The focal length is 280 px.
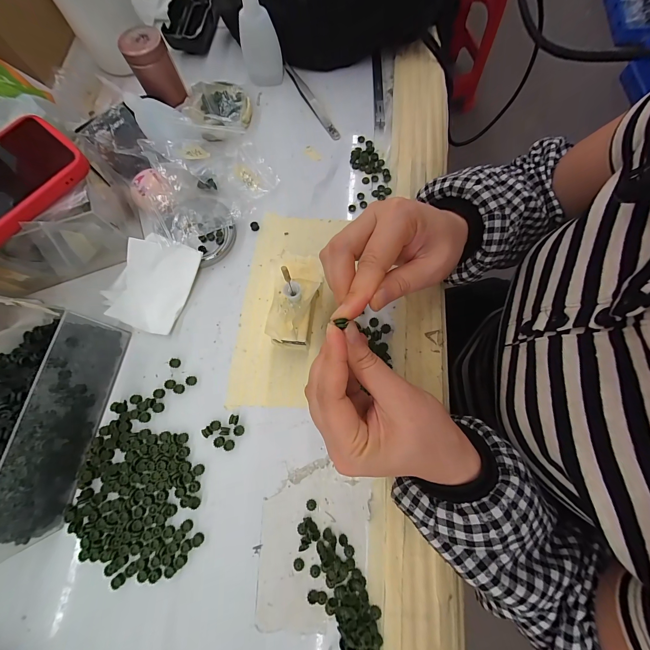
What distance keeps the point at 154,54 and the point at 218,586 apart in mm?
497

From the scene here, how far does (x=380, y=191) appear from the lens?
0.30 meters

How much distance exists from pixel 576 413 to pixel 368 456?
13.6 centimetres

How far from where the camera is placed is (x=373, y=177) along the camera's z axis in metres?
0.31

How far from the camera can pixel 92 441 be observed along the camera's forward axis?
0.799ft

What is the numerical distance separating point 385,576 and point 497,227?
28.9 centimetres

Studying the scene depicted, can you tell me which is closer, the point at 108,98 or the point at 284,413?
the point at 284,413

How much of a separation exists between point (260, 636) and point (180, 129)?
45.3 cm

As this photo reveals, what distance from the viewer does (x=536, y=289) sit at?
235mm

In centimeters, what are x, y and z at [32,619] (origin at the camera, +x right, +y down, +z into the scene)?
(-22.6, 22.8, 21.5)

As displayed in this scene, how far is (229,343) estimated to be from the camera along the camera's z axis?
0.27m

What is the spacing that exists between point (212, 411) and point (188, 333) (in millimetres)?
78

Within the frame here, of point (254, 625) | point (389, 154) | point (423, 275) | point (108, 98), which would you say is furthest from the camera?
point (108, 98)

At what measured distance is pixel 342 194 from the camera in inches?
12.00

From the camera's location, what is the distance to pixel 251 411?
0.819ft

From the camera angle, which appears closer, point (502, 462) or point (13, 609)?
point (502, 462)

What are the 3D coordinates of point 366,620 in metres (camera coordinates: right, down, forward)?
(0.031, 0.218, 0.205)

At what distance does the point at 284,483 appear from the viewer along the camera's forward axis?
0.24 m

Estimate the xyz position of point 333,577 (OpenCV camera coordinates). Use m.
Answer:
(0.006, 0.195, 0.215)

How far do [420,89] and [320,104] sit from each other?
0.12m

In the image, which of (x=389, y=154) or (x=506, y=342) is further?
(x=389, y=154)

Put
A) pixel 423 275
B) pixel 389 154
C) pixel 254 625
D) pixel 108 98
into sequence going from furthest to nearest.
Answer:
pixel 108 98 > pixel 389 154 > pixel 254 625 > pixel 423 275

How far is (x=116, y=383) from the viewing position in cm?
25.8
